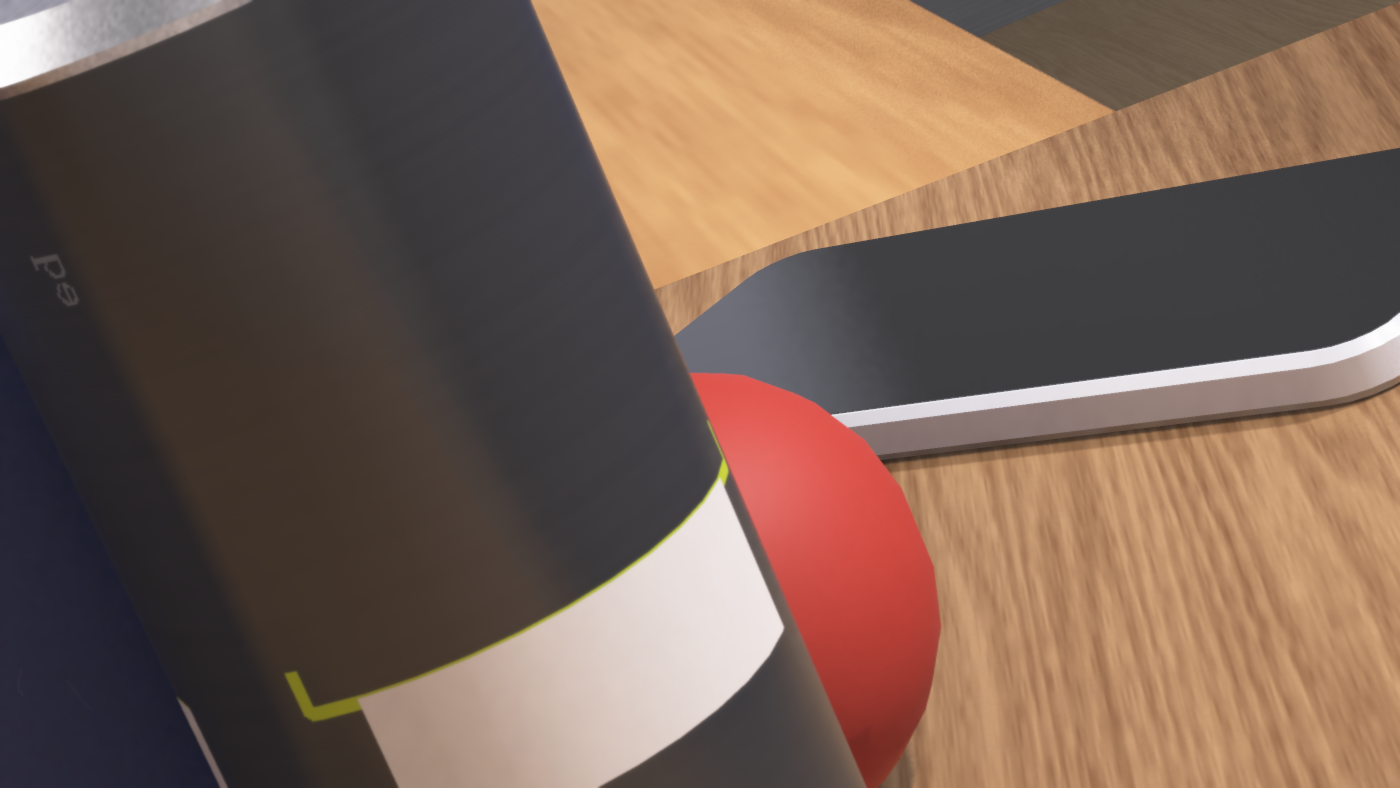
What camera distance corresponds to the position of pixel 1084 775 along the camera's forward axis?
0.410 m

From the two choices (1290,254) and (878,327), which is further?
(878,327)

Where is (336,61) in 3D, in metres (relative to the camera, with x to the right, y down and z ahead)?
(-0.029, -0.026, 0.289)

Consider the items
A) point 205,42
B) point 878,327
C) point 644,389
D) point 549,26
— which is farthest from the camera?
point 549,26

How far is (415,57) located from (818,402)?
0.259 meters

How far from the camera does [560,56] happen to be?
3.078 ft

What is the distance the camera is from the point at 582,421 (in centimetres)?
30.3

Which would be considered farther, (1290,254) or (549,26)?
(549,26)

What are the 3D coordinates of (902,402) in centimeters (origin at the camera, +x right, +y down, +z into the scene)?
(2.9, 0.1, 53.2)

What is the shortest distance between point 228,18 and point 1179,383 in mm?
237

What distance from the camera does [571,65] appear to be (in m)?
0.921

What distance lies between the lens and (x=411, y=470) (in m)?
0.296

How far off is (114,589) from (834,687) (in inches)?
3.43

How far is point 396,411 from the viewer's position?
29.5cm

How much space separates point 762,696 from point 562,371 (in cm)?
3.6

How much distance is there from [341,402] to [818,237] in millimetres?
378

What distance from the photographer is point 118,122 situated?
0.942 ft

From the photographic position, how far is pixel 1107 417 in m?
0.507

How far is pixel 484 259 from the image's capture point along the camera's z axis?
297 mm

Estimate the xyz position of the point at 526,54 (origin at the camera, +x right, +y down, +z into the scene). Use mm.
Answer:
(-14, -28, 305)

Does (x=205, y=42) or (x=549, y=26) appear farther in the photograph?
(x=549, y=26)

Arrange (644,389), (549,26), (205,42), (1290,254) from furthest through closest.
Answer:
1. (549,26)
2. (1290,254)
3. (644,389)
4. (205,42)
